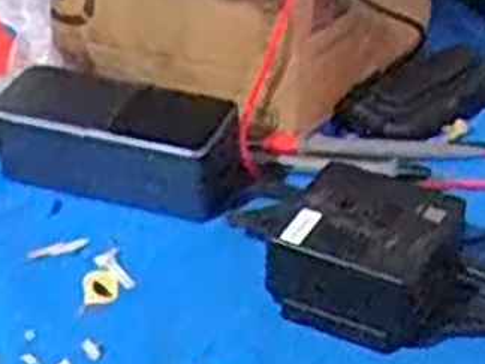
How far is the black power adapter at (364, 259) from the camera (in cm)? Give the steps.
Opposite edges: (276, 230), (456, 291)
Real span ≈ 9.2 cm
Span in the image = √((456 - 276)² + (291 - 230)²) = 190 px
Focal length ≈ 1160 px
Depth = focal length · real span / span in the image = 1160 · 9.2 / 190 = 56.2 cm
